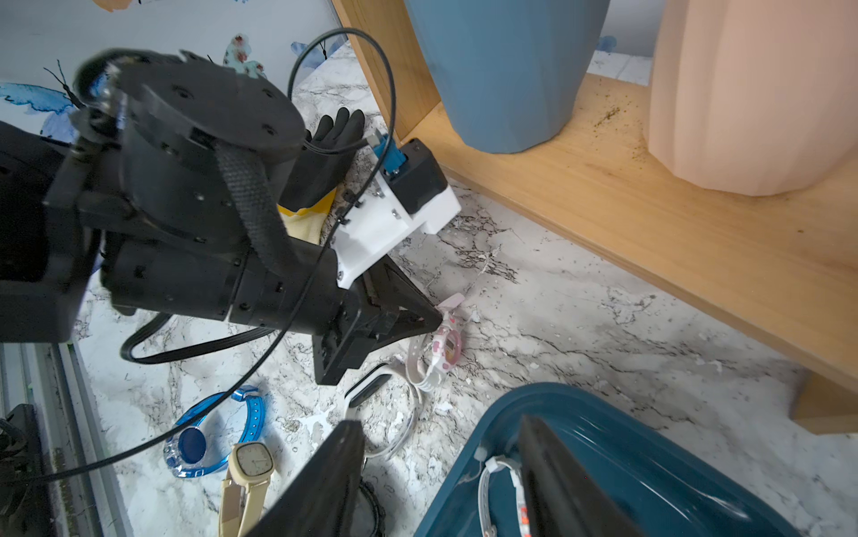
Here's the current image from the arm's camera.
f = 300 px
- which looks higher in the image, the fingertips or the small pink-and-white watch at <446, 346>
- In the image, the small pink-and-white watch at <446, 346> appears higher than the fingertips.
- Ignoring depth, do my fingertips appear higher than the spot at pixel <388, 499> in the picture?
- Yes.
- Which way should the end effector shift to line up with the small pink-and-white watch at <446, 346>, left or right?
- Right.
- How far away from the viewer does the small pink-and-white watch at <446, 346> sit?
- 24 centimeters.
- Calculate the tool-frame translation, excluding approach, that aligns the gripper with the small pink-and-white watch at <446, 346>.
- Right 1 centimeter, down 8 centimeters.
